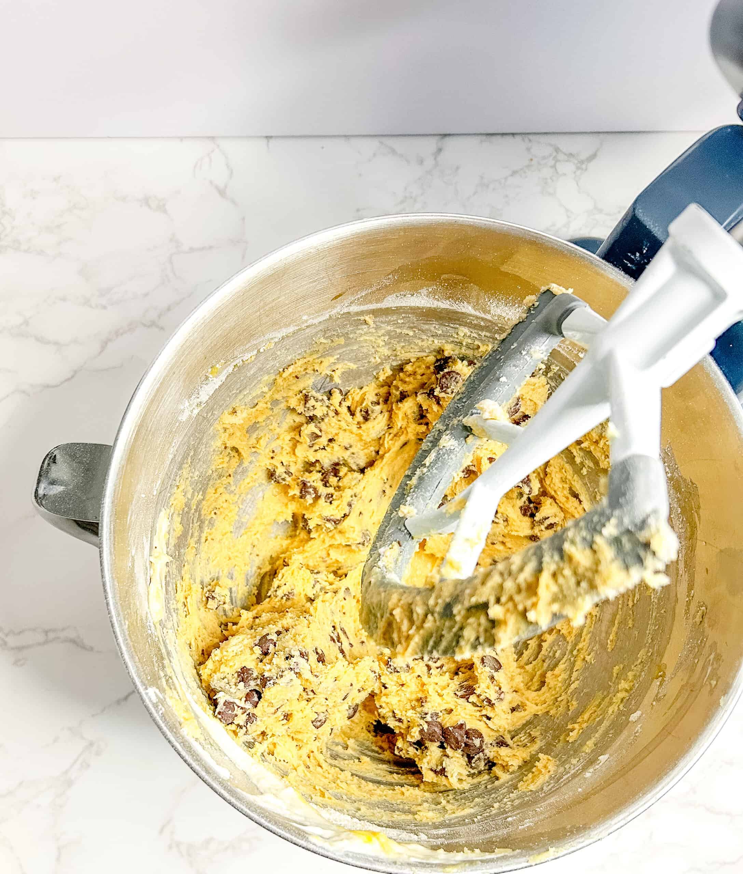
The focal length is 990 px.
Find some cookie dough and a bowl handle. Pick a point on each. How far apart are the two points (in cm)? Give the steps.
Cookie dough: at (313, 591), depth ≈ 40.4 cm
Bowl handle: at (73, 488), depth ≈ 32.3 cm
Difference across the image ≈ 8.7 cm
Depth difference = 40.4 − 32.3 = 8.1 cm
Total distance = √(difference across the image² + depth difference²) = √(8.7² + 8.1²) = 11.9 cm
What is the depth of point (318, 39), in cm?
38.1
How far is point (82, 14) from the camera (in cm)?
36.4
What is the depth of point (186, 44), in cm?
38.2
